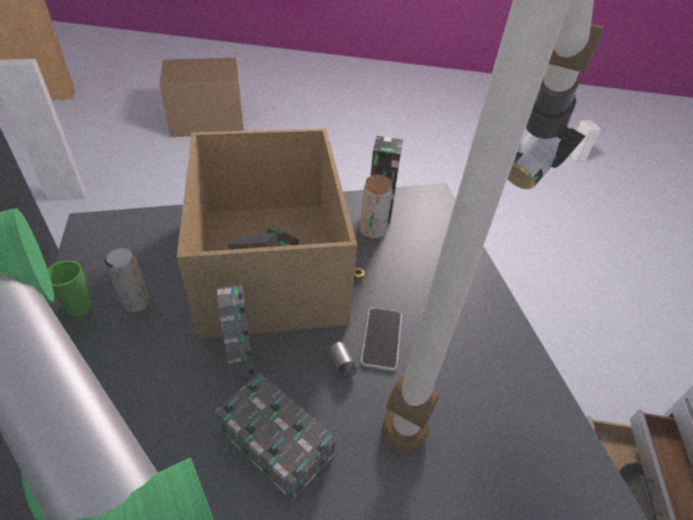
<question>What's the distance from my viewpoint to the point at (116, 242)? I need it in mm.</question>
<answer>1140</answer>
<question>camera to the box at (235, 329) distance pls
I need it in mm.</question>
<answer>812</answer>
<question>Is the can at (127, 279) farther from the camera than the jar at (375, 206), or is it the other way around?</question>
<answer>jar</answer>
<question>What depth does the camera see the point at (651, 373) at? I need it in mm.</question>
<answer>2005</answer>
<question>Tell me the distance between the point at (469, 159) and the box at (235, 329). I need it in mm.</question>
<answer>488</answer>
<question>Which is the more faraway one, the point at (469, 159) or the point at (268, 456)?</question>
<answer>point at (268, 456)</answer>
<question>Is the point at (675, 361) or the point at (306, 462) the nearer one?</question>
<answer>point at (306, 462)</answer>
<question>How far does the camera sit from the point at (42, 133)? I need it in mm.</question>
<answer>2329</answer>
